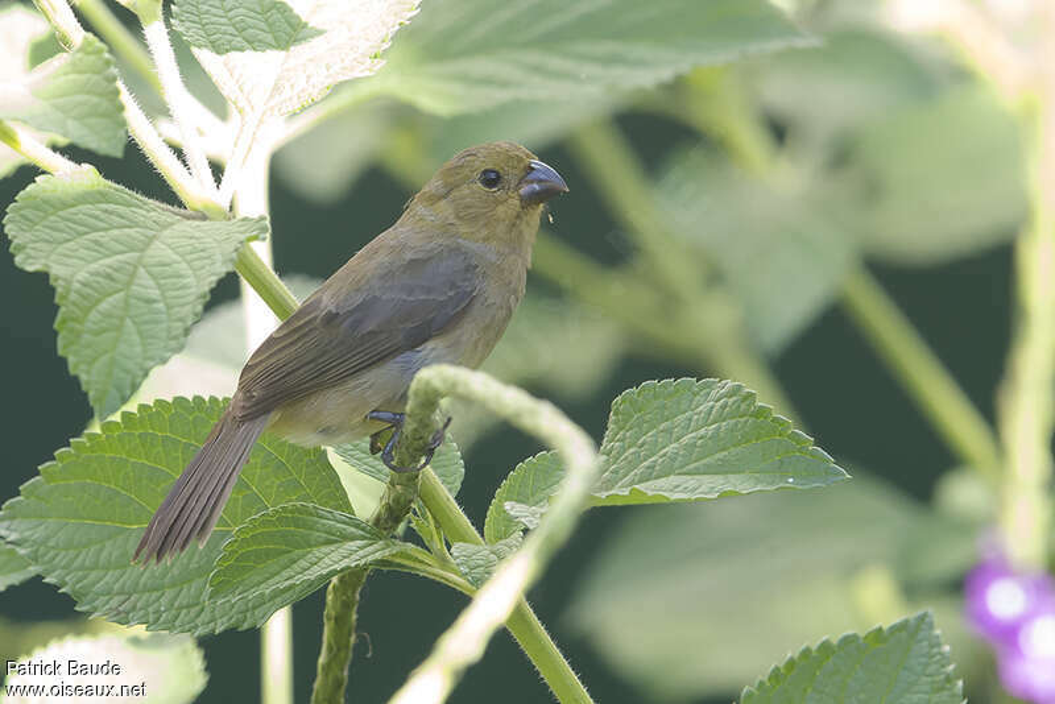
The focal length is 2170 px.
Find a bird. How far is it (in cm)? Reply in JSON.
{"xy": [373, 331], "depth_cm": 44.7}
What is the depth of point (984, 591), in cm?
59.6
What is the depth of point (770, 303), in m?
0.609
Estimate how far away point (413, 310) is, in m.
0.461
